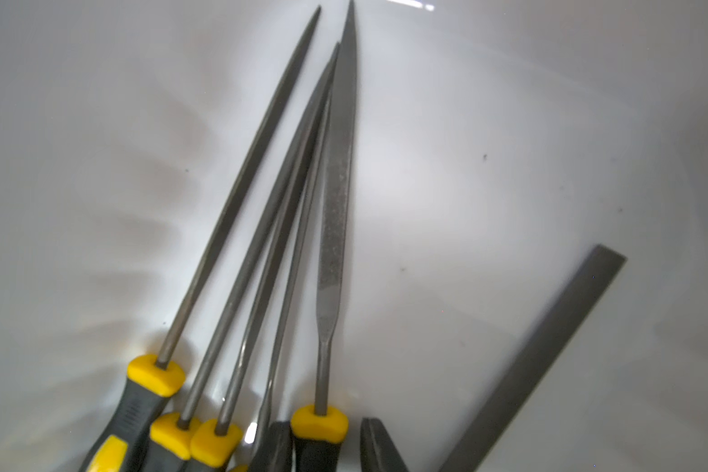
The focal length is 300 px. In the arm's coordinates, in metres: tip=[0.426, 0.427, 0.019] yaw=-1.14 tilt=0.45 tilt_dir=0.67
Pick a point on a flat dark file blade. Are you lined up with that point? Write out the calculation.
Flat dark file blade: at (529, 372)
Where the gripper would land: (334, 442)
Gap right in the picture ≈ 0.057 m
Gap up in the picture ≈ 0.023 m
Picture right, in the arm's axes = (cos(yaw), sin(yaw)) = (cos(-1.14), sin(-1.14)) = (0.418, -0.909)
Picture up, in the arm's axes = (-sin(yaw), cos(yaw)) = (0.909, 0.418)
Move = gap right × picture right + gap up × picture up = 0.057 × (0.418, -0.909) + 0.023 × (0.909, 0.418) = (0.045, -0.042) m
Target = tip + move = (0.426, 0.427) + (0.045, -0.042) = (0.471, 0.385) m
Length of the move = √(0.045² + (-0.042)²) = 0.062 m
Lined up (within 0.02 m)? 0.062 ≥ 0.02, so no
